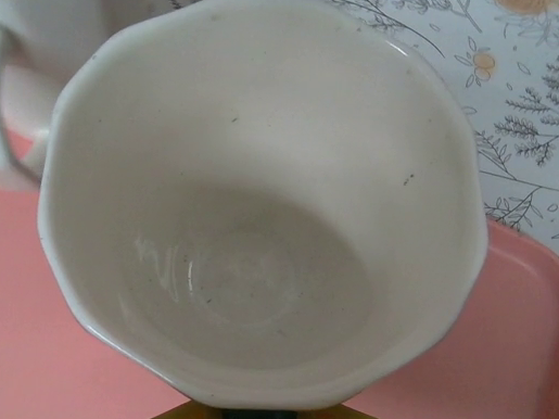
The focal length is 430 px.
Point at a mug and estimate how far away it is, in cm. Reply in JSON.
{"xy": [262, 217], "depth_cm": 13.5}
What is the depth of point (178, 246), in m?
0.127
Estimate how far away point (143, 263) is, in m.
0.112
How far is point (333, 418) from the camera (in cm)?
7.8
